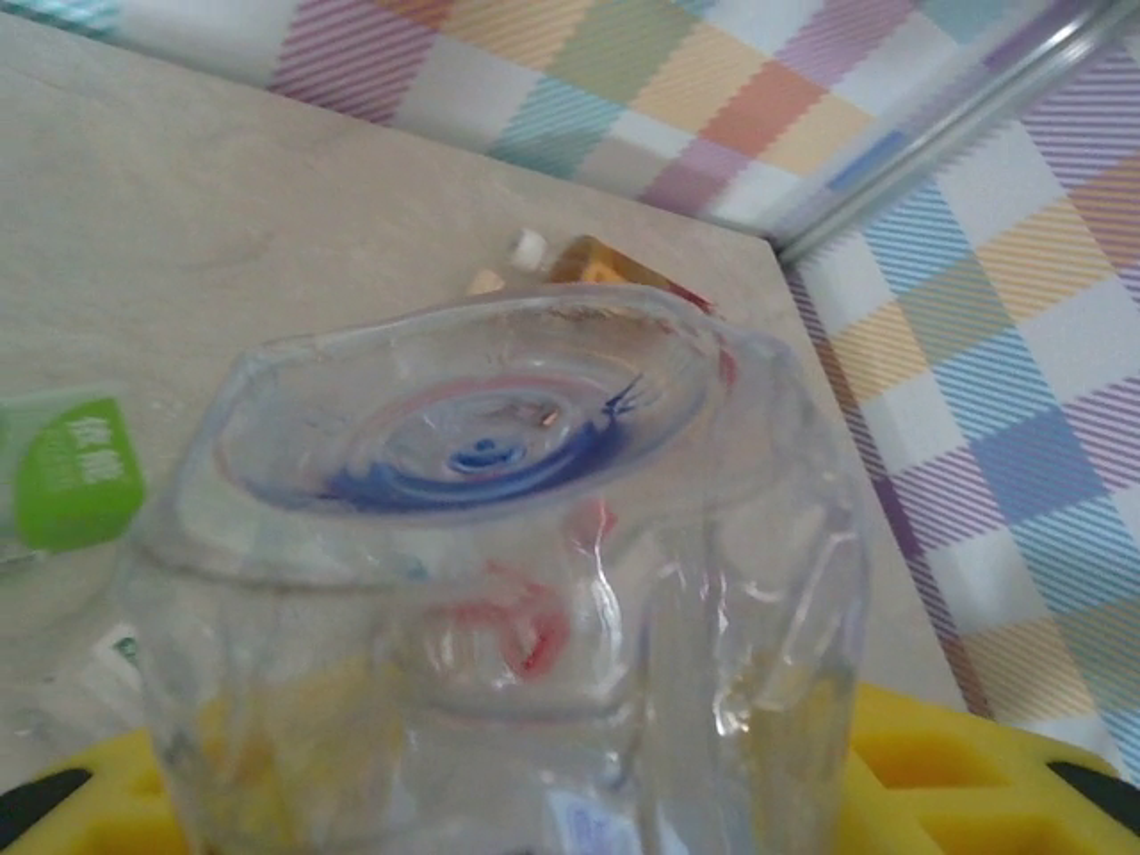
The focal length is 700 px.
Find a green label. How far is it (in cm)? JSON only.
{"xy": [77, 488], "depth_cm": 24.9}
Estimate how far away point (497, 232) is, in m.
0.533
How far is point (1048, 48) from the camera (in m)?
0.625
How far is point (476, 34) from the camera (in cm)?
47.3
